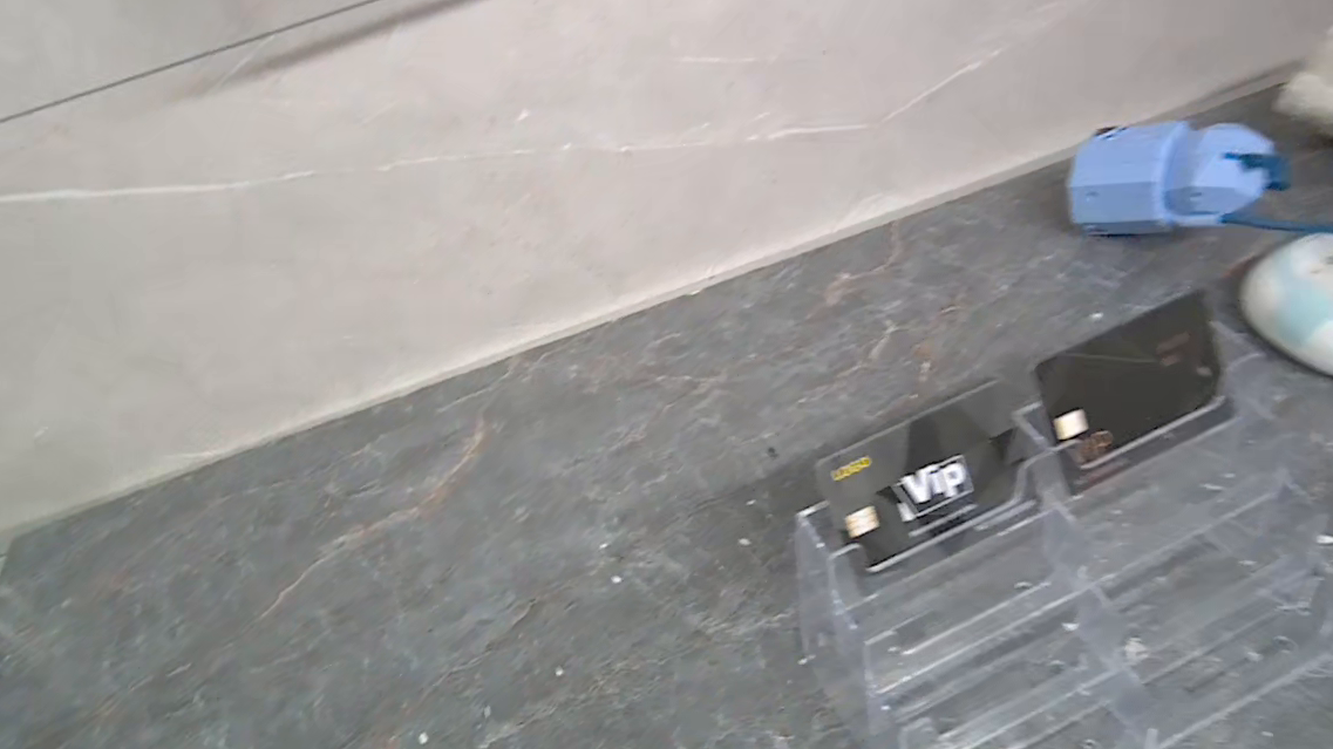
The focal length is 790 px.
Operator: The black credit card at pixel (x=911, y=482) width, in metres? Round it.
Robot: 0.05 metres
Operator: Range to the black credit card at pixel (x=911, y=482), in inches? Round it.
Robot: 12 inches
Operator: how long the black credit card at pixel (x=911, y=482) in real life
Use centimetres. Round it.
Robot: 8 centimetres
